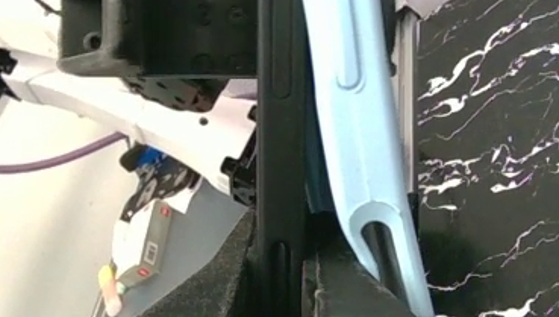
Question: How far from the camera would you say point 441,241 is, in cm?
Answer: Roughly 50.0 cm.

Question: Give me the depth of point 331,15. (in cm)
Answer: It's about 10.8 cm away.

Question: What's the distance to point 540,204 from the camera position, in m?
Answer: Somewhere near 0.448 m.

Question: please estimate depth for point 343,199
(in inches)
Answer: Point 343,199 sits about 4.5 in away.

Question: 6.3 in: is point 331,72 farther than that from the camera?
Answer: nope

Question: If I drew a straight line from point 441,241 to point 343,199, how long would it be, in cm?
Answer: About 40.8 cm, straight-line.

